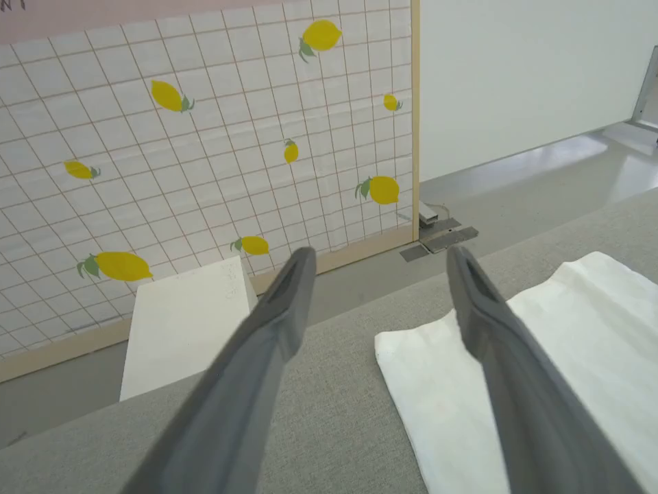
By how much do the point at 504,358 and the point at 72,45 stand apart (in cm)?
68.0

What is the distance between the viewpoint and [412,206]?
88.1 centimetres

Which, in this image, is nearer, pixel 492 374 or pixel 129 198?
pixel 492 374

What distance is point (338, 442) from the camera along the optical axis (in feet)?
0.80

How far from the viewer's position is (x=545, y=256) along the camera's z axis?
362 mm

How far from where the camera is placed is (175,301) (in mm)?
726

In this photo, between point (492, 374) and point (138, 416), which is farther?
point (138, 416)

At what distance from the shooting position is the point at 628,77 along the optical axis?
1.08m

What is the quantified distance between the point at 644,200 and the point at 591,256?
0.658 ft

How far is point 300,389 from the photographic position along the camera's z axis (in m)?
0.29

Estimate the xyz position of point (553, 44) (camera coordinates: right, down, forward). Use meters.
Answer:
(0.686, -0.623, 0.915)

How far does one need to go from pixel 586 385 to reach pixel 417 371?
12.7cm

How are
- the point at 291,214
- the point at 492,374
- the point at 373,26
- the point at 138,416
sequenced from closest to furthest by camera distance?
the point at 492,374 < the point at 138,416 < the point at 373,26 < the point at 291,214

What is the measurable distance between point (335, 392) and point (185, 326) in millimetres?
477

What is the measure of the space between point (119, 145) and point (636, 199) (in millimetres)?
831

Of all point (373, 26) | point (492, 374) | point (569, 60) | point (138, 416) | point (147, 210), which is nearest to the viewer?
point (492, 374)

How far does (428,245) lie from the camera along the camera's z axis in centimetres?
93.6

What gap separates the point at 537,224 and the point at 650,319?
77.1cm

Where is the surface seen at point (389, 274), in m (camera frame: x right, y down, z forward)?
(0.164, 0.071, 0.883)

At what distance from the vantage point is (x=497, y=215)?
1.00 meters

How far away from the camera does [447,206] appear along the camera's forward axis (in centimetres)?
107.3

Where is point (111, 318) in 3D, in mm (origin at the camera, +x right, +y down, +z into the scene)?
(-485, 160, 802)

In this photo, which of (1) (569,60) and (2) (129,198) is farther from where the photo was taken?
(1) (569,60)
